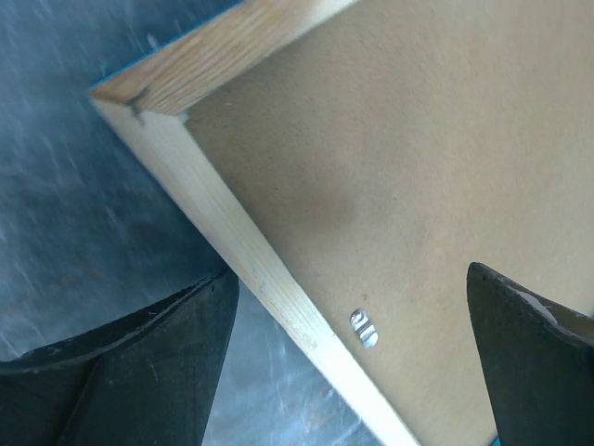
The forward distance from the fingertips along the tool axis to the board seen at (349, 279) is 1.7 centimeters.
